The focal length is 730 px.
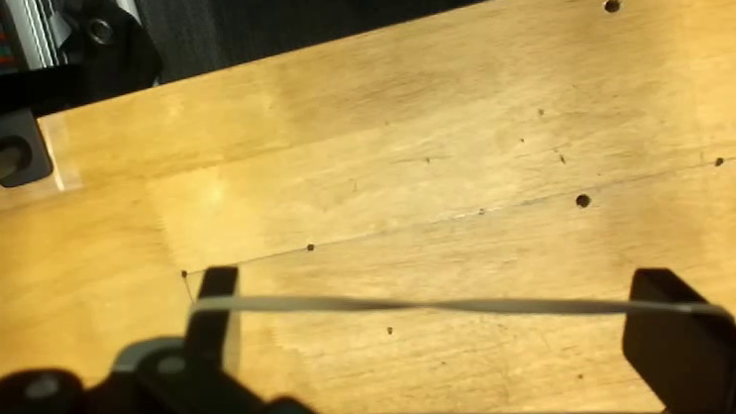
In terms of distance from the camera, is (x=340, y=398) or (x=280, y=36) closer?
(x=340, y=398)

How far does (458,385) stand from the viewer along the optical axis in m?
0.57

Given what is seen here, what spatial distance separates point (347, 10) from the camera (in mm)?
1494

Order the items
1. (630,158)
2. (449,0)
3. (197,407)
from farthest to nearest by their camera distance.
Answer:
(449,0)
(630,158)
(197,407)

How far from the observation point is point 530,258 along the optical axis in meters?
0.55

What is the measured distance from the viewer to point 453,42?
0.53 metres

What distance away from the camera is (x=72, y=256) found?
588 millimetres

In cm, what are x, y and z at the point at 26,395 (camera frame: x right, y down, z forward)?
(-4.9, 2.7, 10.1)

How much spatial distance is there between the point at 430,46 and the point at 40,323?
1.310 feet

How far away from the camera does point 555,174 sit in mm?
542

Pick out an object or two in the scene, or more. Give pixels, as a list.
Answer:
- elastic rubber (502, 307)

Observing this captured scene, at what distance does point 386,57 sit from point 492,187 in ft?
0.41

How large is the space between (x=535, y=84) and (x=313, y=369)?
0.913 ft

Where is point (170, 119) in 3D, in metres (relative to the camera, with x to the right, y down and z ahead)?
(-0.154, -0.069, 0.555)

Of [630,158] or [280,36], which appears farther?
[280,36]

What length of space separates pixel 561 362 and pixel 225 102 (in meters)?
0.32

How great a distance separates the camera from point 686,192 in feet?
1.76

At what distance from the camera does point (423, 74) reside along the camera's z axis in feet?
1.76
